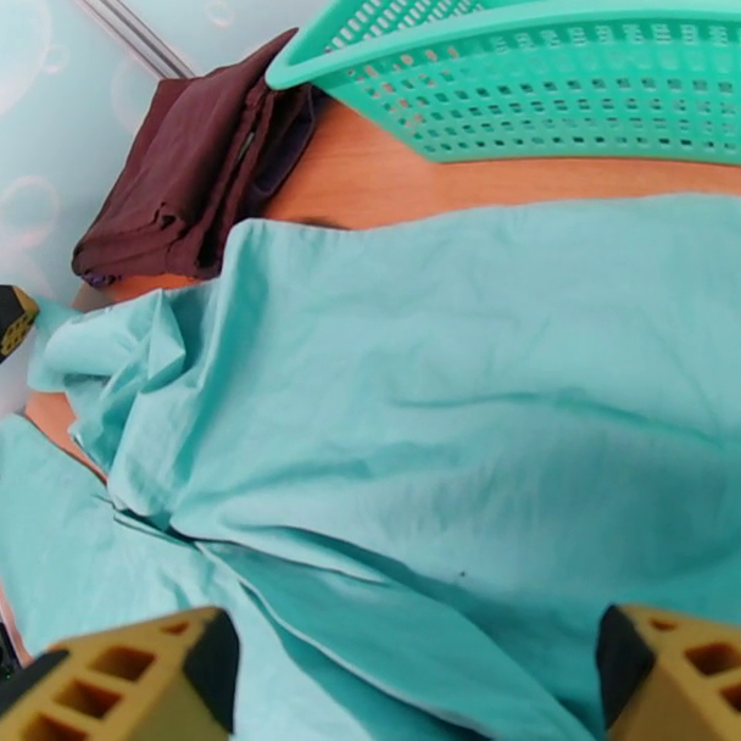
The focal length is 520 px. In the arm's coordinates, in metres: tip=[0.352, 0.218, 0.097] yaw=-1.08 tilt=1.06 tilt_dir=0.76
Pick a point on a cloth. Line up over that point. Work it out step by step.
Cloth: pixel (221, 140)
Spot straight below the gripper: (535, 636)
Offset right in the picture ≈ -0.160 m
Offset up in the picture ≈ 0.296 m
Picture right, in the arm's axes = (cos(yaw), sin(yaw)) = (cos(-1.08), sin(-1.08)) = (0.471, -0.882)
Picture up, in the arm's axes = (-sin(yaw), cos(yaw)) = (0.882, 0.471)
Move = offset right × picture right + offset up × picture up = -0.160 × (0.471, -0.882) + 0.296 × (0.882, 0.471) = (0.186, 0.281) m
New position = tip + move = (0.352, 0.218) + (0.186, 0.281) = (0.538, 0.499) m
Distance to move = √(0.186² + 0.281²) = 0.337 m
Lined up to begin with (within 0.02 m)? 0.337 ≥ 0.02, so no
